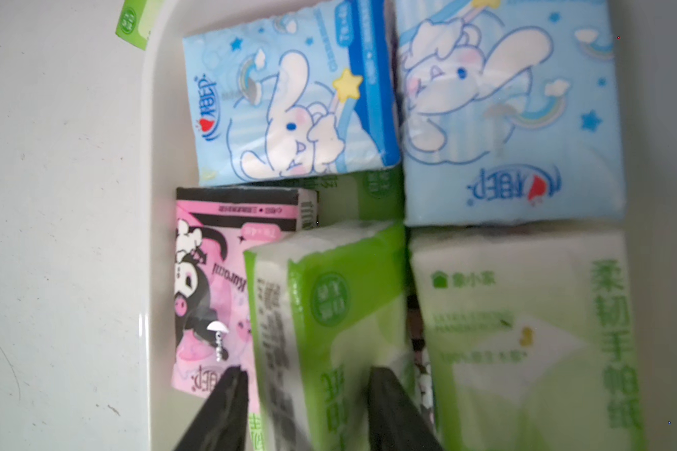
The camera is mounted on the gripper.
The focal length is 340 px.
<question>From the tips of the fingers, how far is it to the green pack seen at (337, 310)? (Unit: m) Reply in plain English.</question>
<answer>Straight-line range from the fingertips to the green pack seen at (337, 310): 0.032 m.</answer>
